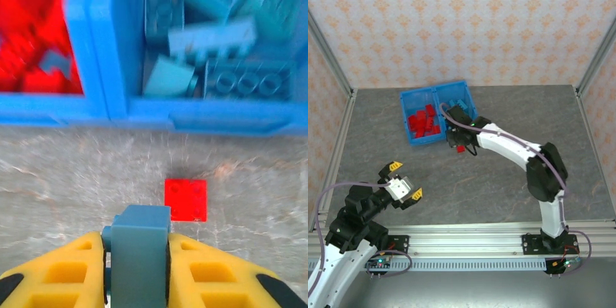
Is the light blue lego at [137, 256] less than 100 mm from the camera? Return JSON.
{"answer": true}
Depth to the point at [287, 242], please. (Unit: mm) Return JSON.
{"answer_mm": 202}
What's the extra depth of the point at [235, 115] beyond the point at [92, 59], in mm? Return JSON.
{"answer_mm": 28}
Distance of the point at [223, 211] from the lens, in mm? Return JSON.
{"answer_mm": 207}
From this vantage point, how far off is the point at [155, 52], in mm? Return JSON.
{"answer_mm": 218}
